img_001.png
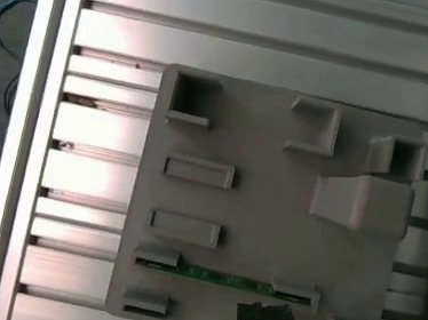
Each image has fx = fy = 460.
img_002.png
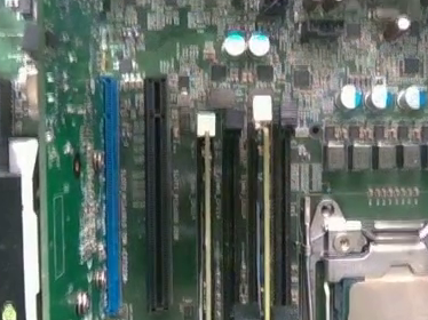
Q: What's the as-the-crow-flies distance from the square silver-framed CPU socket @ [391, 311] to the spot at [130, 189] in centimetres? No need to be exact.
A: 11 centimeters or so.
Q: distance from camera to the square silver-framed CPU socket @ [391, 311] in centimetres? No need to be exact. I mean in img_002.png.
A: About 18 centimeters from the camera.
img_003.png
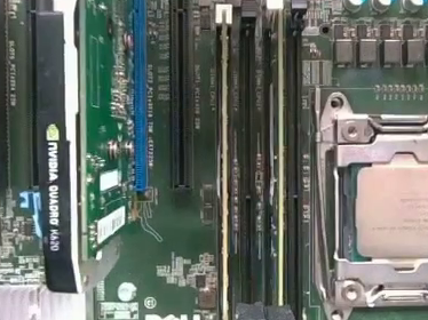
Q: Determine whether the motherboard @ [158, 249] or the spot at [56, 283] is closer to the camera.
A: Should be the spot at [56, 283].
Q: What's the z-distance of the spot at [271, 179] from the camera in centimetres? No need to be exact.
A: Its depth is about 20 centimeters.
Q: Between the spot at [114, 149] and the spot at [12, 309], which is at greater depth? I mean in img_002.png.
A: The spot at [114, 149], it's more distant.
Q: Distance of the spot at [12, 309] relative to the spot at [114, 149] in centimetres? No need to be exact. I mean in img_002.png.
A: Looks like 7 centimeters.
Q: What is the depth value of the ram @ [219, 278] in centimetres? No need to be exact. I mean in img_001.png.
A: Approximately 35 centimeters.
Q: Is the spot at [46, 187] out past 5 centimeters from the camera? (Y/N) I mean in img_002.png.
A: Y
